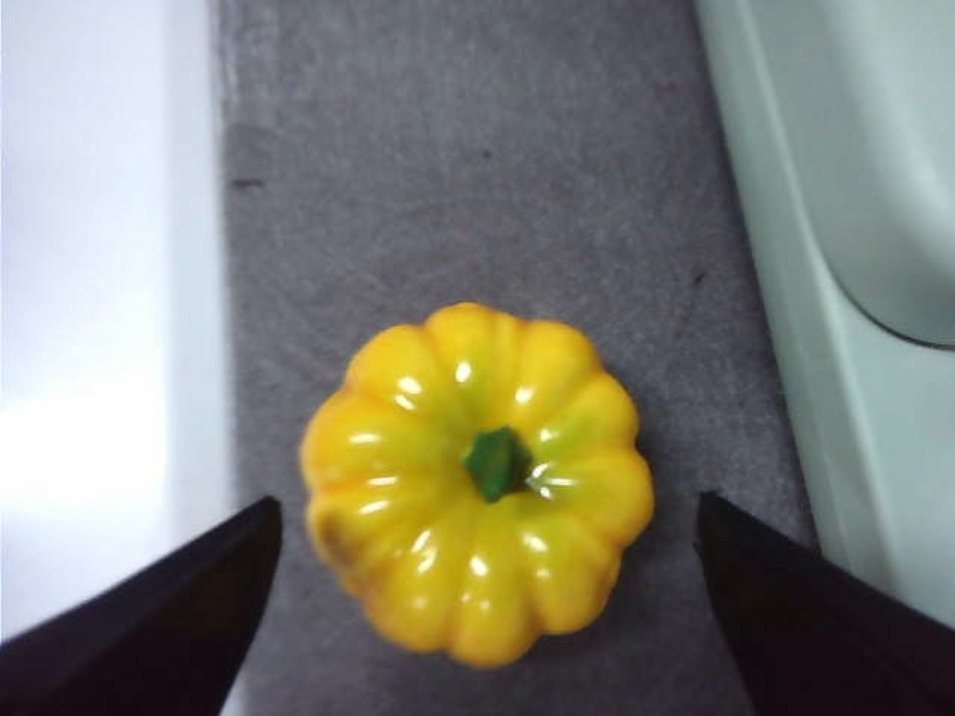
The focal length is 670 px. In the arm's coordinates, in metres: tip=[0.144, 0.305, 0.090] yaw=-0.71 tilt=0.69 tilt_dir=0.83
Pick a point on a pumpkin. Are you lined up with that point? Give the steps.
Pumpkin: pixel (478, 481)
Where the gripper would land, going straight down: (490, 524)
Gap right in the picture: about -0.002 m
Gap up in the picture: about 0.009 m
Picture right, in the arm's axes = (cos(yaw), sin(yaw)) = (cos(-0.71), sin(-0.71)) = (0.758, -0.652)
Picture up, in the arm's axes = (-sin(yaw), cos(yaw)) = (0.652, 0.758)
Move = gap right * picture right + gap up * picture up = -0.002 * (0.758, -0.652) + 0.009 * (0.652, 0.758) = (0.004, 0.008) m
Target = tip + move = (0.144, 0.305) + (0.004, 0.008) = (0.148, 0.313) m
Distance to move = sqrt(0.004^2 + 0.008^2) = 0.009 m
Lined up (within 0.02 m)? 0.009 < 0.02, so yes
